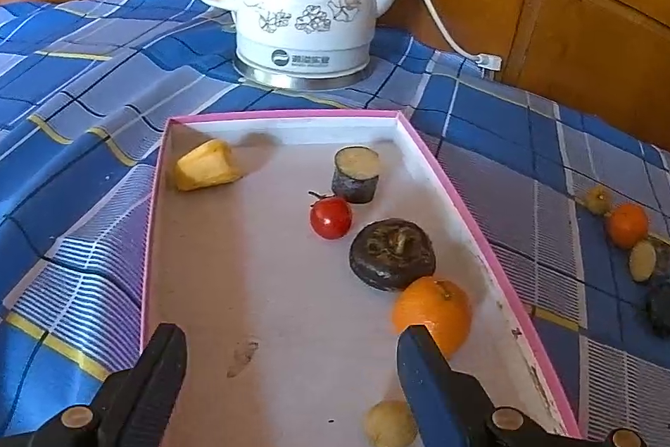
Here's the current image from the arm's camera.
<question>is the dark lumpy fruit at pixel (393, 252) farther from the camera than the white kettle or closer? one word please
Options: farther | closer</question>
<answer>closer</answer>
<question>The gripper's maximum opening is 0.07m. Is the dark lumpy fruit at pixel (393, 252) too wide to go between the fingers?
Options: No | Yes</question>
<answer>No</answer>
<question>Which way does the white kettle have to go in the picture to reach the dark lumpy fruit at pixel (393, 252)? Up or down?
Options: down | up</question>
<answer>down</answer>
